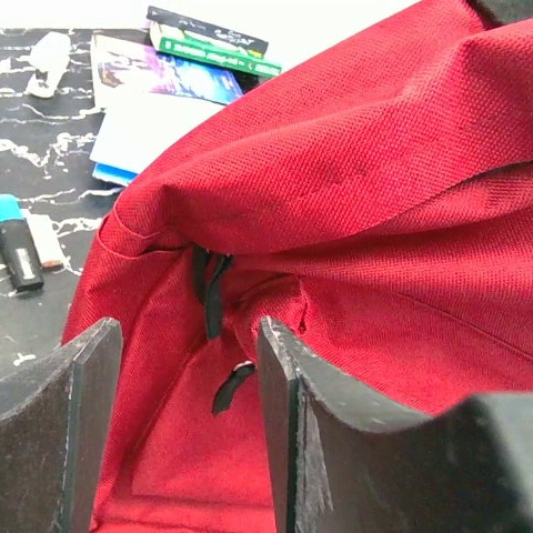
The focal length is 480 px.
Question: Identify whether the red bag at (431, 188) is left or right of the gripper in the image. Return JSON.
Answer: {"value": "right"}

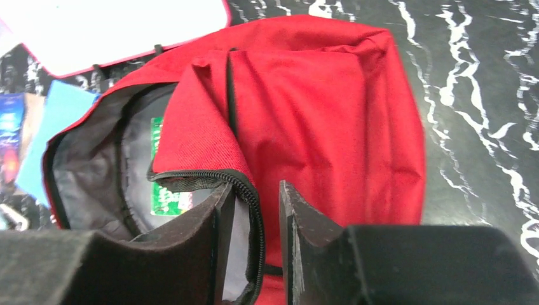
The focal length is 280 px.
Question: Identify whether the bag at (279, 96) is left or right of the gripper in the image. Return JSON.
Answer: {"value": "right"}

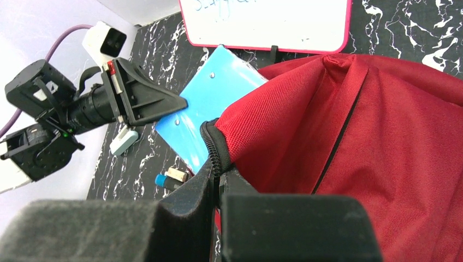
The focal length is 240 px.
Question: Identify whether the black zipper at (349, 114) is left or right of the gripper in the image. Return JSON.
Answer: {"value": "right"}

